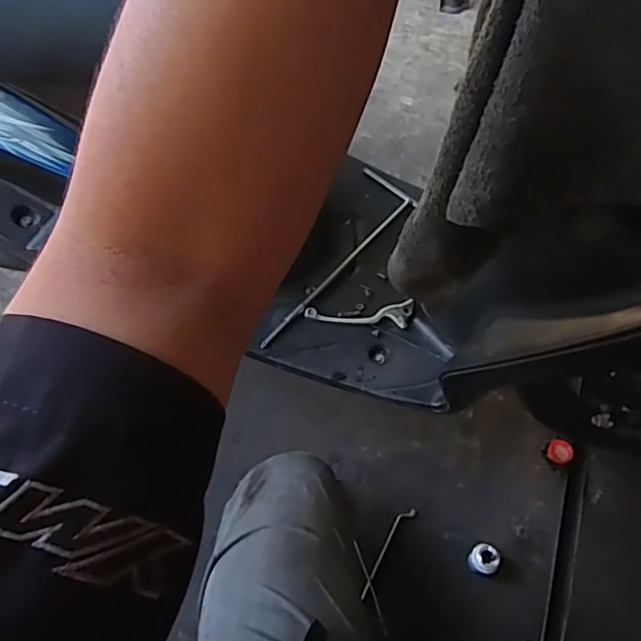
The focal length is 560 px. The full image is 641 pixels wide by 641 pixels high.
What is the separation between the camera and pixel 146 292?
17.8cm

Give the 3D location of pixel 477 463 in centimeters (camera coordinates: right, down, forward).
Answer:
(27.6, 25.1, 99.1)

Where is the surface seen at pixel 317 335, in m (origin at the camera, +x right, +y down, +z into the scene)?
(-0.005, 0.022, 0.837)

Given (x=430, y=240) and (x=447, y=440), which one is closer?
(x=430, y=240)

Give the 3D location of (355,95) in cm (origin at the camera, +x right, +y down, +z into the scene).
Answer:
(1.3, -8.3, 20.6)

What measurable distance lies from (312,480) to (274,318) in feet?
0.80

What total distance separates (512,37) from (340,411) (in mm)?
834

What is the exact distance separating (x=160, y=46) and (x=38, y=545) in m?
0.14

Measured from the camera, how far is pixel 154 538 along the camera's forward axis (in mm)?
172

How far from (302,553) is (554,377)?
0.40 meters

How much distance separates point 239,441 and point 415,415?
0.34m

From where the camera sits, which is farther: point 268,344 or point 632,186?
point 268,344

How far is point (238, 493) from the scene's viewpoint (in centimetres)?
77.4

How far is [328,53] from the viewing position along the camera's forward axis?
0.599 feet

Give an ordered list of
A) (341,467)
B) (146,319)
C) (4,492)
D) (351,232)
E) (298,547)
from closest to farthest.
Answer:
(4,492) → (146,319) → (298,547) → (351,232) → (341,467)

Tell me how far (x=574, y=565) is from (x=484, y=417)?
27.1 centimetres

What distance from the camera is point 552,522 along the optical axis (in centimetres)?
93.9

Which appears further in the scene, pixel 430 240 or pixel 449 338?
pixel 449 338

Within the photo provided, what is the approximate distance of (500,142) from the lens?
33.3cm

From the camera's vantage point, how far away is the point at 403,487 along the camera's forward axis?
985 millimetres

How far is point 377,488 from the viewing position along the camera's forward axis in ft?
3.27

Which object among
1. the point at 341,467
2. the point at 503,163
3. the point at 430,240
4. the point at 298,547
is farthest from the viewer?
the point at 341,467

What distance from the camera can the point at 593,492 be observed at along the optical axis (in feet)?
3.17
